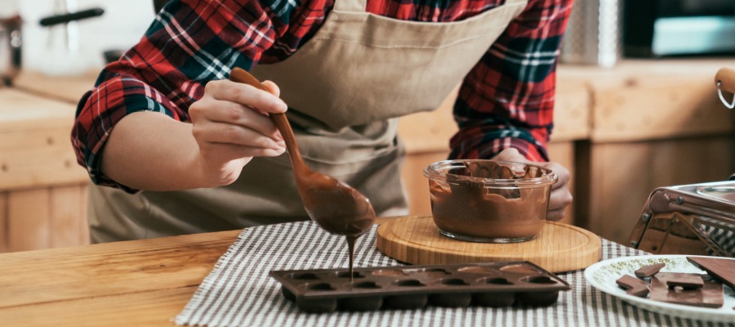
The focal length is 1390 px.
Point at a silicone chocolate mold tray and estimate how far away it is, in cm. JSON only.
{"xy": [420, 286], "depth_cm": 101.4}
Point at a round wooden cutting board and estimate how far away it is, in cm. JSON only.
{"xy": [455, 251], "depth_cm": 113.0}
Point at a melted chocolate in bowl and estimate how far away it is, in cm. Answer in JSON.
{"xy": [489, 199], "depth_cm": 114.7}
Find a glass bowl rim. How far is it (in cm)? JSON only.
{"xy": [490, 181], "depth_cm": 113.8}
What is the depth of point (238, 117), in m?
1.09
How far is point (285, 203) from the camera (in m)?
1.49
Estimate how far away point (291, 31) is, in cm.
130.3
